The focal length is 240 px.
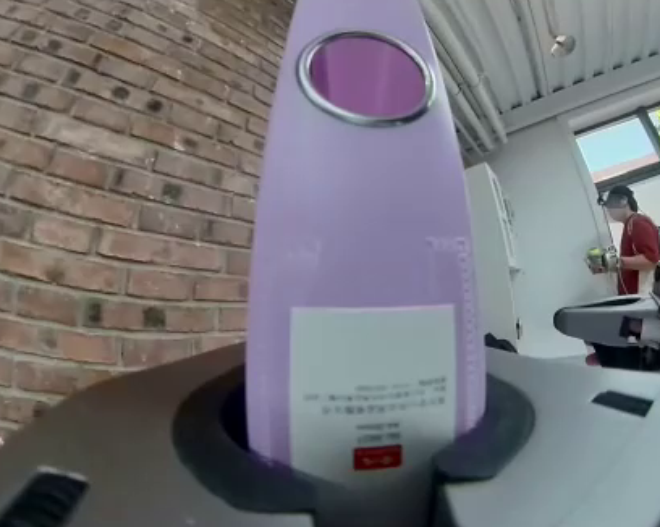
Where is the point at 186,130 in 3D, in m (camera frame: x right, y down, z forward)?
(-0.324, -0.276, 0.450)

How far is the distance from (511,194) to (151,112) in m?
2.722

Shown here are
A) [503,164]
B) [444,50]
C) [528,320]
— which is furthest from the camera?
[503,164]

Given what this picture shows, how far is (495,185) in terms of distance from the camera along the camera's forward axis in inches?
53.56

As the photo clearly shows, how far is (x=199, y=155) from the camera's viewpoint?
47.2cm

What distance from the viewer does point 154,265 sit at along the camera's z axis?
40.8 centimetres

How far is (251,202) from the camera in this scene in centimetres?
55.2

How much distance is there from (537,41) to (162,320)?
8.947 feet

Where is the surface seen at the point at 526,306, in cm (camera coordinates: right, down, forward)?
(169.5, 45.7, 178.9)

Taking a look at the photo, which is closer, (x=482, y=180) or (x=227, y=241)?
(x=227, y=241)

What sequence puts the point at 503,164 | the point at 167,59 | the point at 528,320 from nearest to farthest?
the point at 167,59, the point at 528,320, the point at 503,164

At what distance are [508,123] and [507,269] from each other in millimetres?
1934

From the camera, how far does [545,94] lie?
5.091 ft

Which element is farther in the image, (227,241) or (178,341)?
(227,241)

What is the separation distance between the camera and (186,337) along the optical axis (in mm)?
436

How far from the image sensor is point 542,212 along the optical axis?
69.57 inches

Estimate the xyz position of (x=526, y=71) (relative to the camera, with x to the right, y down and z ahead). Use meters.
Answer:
(1.802, -1.687, 1.360)

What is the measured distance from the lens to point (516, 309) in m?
1.638

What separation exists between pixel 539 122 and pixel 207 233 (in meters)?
3.060

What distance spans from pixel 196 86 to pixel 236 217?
34.2 centimetres

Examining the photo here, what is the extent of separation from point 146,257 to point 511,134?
3.062 meters

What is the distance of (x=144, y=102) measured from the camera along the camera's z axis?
383 millimetres

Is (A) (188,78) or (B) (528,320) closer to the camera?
(A) (188,78)
